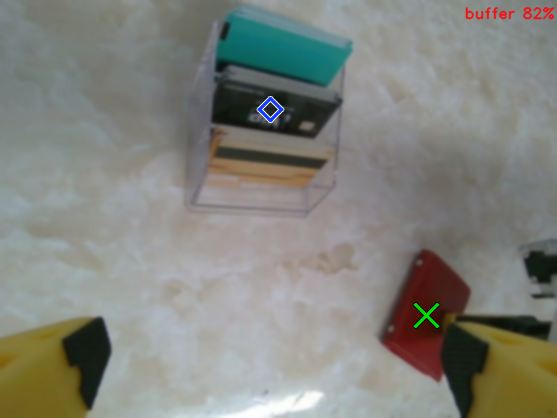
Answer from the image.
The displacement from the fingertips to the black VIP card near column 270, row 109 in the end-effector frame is 0.4cm to the left, 3.1cm up and 17.7cm forward.
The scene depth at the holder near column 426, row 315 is 32.9cm.
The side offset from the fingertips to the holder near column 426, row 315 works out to 14.6cm to the right.
